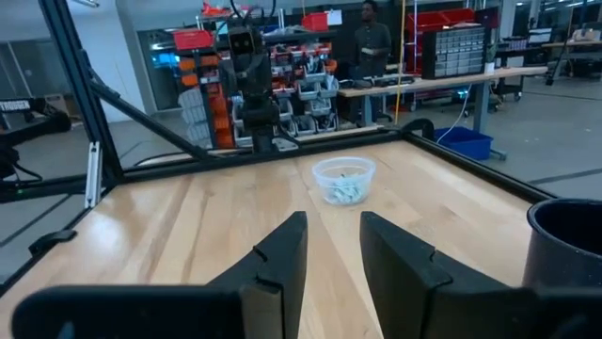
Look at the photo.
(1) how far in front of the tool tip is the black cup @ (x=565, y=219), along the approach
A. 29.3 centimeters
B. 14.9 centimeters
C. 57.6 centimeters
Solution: B
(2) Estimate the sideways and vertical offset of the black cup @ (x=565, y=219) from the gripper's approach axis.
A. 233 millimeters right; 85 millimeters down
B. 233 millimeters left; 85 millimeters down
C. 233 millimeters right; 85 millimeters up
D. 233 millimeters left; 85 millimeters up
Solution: A
